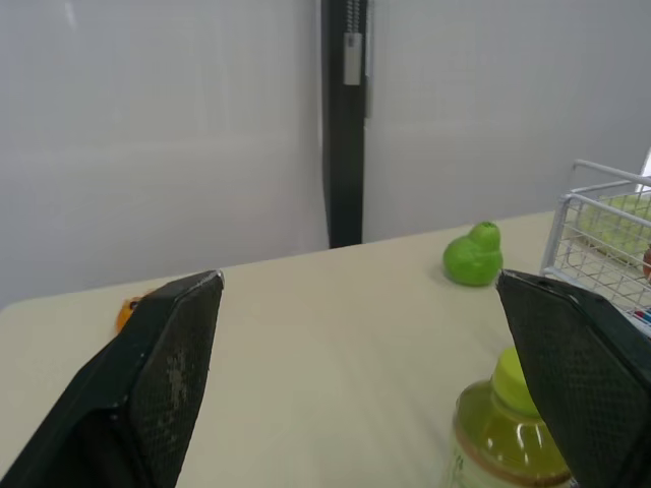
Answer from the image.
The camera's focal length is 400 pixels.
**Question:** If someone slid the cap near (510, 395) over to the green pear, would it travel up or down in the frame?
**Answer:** Up

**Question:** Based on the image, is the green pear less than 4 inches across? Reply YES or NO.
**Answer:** YES

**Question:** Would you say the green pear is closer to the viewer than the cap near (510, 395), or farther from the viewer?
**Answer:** Farther

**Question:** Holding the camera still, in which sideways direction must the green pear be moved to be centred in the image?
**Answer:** Left

